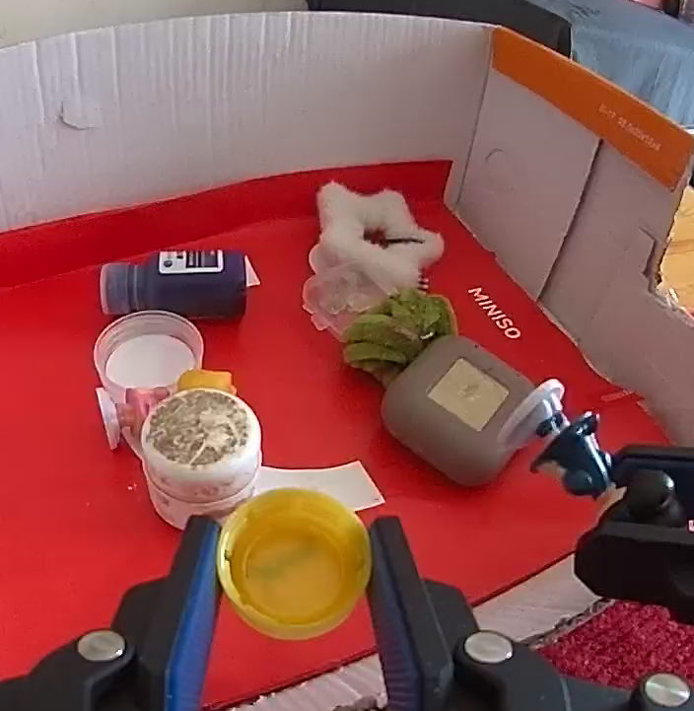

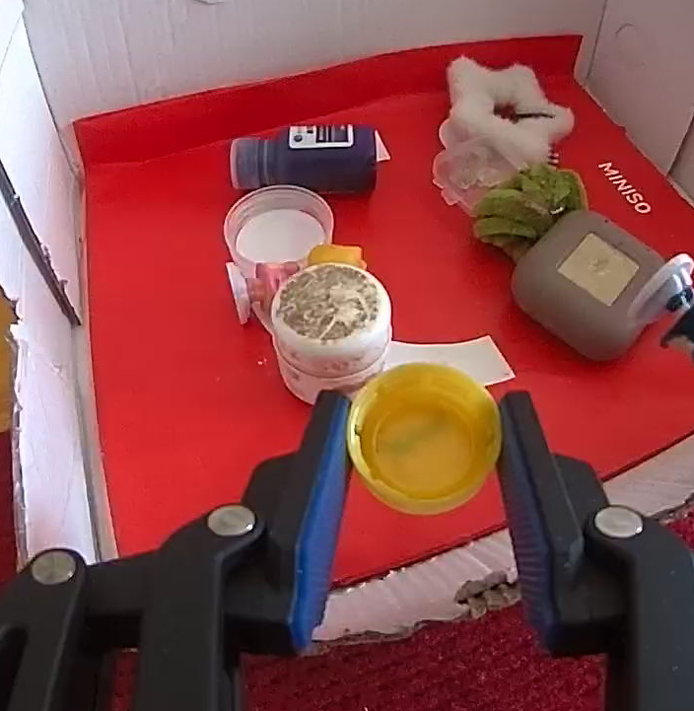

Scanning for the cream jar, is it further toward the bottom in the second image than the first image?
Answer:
no
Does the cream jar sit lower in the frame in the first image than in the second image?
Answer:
yes
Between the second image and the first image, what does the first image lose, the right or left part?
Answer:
left
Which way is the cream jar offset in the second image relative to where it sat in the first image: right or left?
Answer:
right
